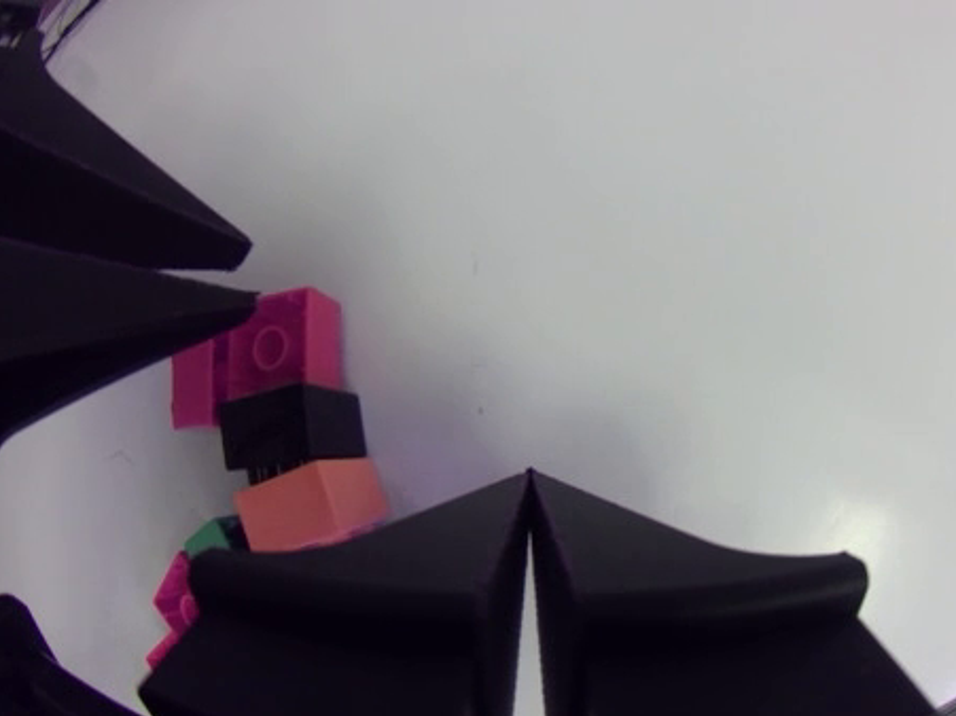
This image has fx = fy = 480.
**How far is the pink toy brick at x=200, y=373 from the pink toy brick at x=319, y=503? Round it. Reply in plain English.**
Taking depth into account, the pink toy brick at x=200, y=373 and the pink toy brick at x=319, y=503 are 5 cm apart.

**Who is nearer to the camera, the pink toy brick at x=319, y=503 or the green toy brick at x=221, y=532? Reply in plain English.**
The nearer to the camera, of the pink toy brick at x=319, y=503 and the green toy brick at x=221, y=532, is the pink toy brick.

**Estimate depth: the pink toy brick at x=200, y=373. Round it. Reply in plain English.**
The pink toy brick at x=200, y=373 appears at a camera distance of 12 cm.

